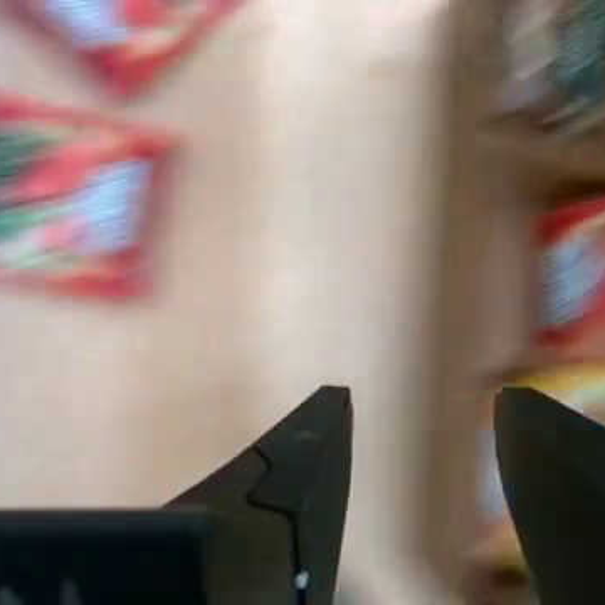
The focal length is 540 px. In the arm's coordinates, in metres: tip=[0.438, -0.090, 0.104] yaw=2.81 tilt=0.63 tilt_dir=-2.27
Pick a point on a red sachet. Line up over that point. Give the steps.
Red sachet: pixel (44, 175)
Where the gripper would land: (329, 411)
Gap right in the image ≈ -0.103 m
Gap up in the image ≈ 0.078 m
Image right, in the arm's axes = (cos(yaw), sin(yaw)) = (cos(2.81), sin(2.81)) = (-0.946, 0.326)
Image up, in the arm's axes = (-sin(yaw), cos(yaw)) = (-0.326, -0.946)
Move = gap right × image right + gap up × image up = -0.103 × (-0.946, 0.326) + 0.078 × (-0.326, -0.946) = (0.072, -0.107) m
New position = tip + move = (0.438, -0.090) + (0.072, -0.107) = (0.510, -0.197) m
Length of the move = √(0.072² + (-0.107)²) = 0.129 m
Lined up already (within 0.02 m)? 0.129 ≥ 0.02, so no
